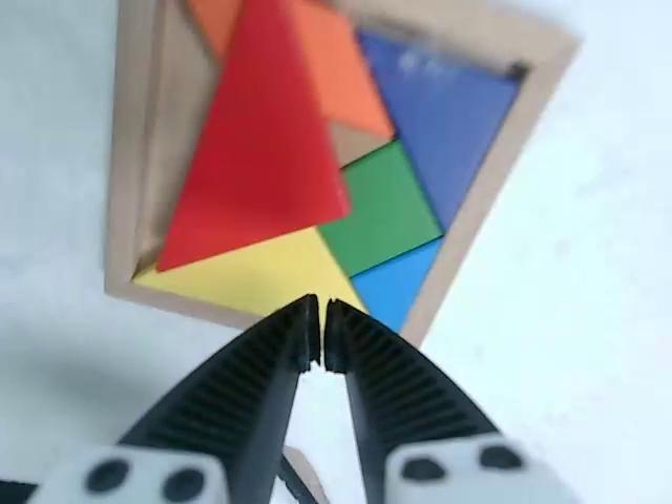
Report the depth value at the spot at pixel <641, 489>.
20.4cm
Report the depth value at the spot at pixel <441, 229>.
14.6cm
Report the depth value at the spot at pixel <240, 201>.
14.8cm
